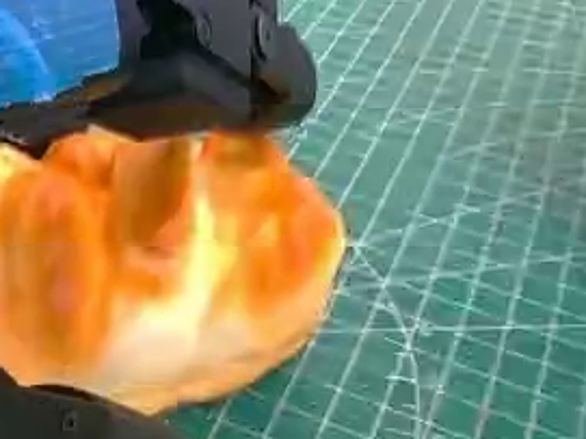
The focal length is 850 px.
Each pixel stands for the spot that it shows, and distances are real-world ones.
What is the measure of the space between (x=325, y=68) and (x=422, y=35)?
0.142 ft

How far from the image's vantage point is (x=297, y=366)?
181 mm

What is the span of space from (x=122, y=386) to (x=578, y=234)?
137 mm

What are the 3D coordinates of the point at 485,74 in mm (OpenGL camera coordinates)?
(60, 45, -292)

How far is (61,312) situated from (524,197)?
0.15 meters

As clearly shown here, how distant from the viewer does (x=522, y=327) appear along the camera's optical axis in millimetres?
202

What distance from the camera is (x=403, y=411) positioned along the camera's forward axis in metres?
0.18

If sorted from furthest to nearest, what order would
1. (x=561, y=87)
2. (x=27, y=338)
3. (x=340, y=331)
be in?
(x=561, y=87) → (x=340, y=331) → (x=27, y=338)

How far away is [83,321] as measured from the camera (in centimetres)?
13.6

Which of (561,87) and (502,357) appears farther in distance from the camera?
(561,87)

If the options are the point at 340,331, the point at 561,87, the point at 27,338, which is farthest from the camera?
the point at 561,87

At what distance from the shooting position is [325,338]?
7.46 inches

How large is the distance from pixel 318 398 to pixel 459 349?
0.119 ft

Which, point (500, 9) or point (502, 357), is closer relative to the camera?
point (502, 357)

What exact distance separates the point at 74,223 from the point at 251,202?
0.03 m

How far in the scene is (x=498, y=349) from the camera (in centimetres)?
19.5

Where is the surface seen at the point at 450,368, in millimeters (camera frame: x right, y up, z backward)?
(33, -32, -189)

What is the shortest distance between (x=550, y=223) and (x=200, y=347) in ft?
0.39

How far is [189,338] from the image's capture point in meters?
0.15

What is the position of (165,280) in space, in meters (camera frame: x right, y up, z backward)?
(-0.022, -0.010, -0.143)

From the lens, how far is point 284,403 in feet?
0.57

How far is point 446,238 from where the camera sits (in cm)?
22.3

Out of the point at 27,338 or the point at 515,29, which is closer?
the point at 27,338
